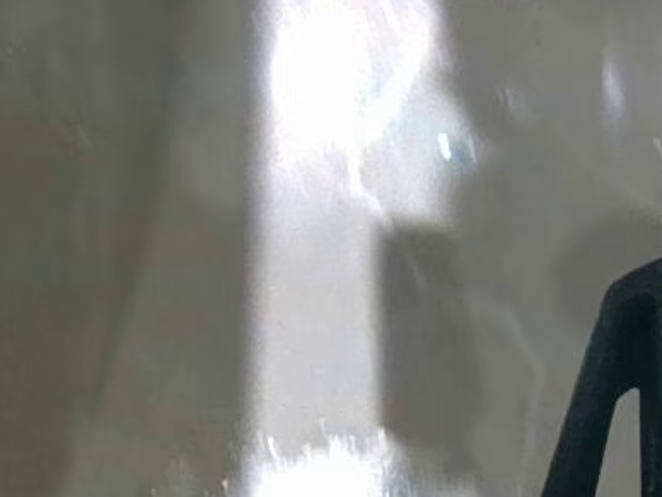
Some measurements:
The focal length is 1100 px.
Query: Kindly provide the distance between the point at column 86, row 219 and the point at column 388, row 89. Use mm. Reply in plain English.
Result: The distance of the point at column 86, row 219 from the point at column 388, row 89 is about 74 millimetres.
Query: How far away does the point at column 40, row 52 sit from the point where this was shot in mm? Reply in plain English.
Result: The estimated depth of the point at column 40, row 52 from the camera is 274 millimetres.
Query: How far would I have to move to get from the point at column 21, row 139 to the point at column 40, row 52 in a straight line in mm? Reply in plain English.
Result: Taking depth into account, the point at column 21, row 139 and the point at column 40, row 52 are 20 millimetres apart.
